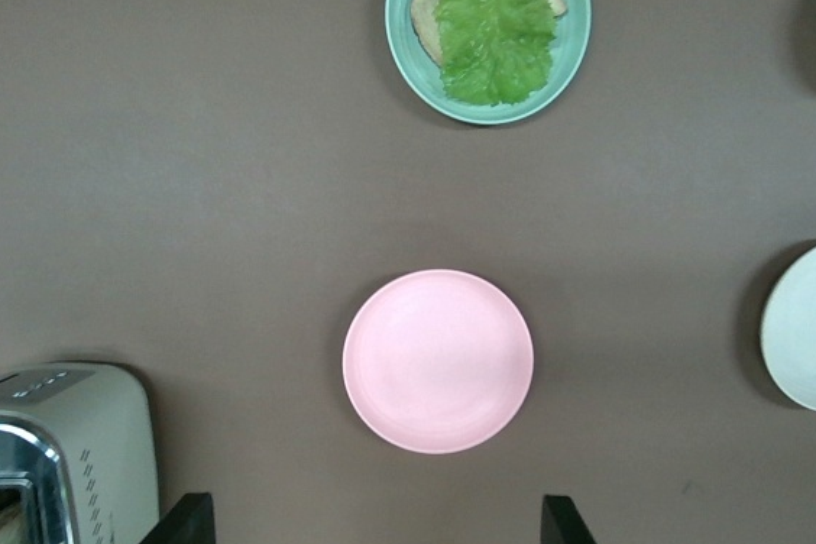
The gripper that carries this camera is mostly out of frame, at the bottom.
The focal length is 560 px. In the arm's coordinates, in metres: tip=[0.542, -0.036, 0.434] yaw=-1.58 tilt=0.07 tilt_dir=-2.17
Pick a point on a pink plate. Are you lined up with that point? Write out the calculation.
Pink plate: at (439, 347)
Spot straight below the gripper: (377, 324)
Error right in the image ≈ 0.065 m
Error up in the image ≈ -0.027 m
Image right, in the arm's axes = (cos(yaw), sin(yaw)) = (cos(-1.58), sin(-1.58)) = (-0.009, -1.000)
Image up, in the arm's axes = (-sin(yaw), cos(yaw)) = (1.000, -0.009)
Move = error right * image right + error up * image up = 0.065 * (-0.009, -1.000) + (-0.027) * (1.000, -0.009) = (-0.028, -0.065) m
Goal = tip + move = (0.542, -0.036) + (-0.028, -0.065) = (0.514, -0.101) m
Distance to move = sqrt((-0.028)^2 + (-0.065)^2) = 0.071 m
Lined up (within 0.02 m)? 0.071 >= 0.02, so no
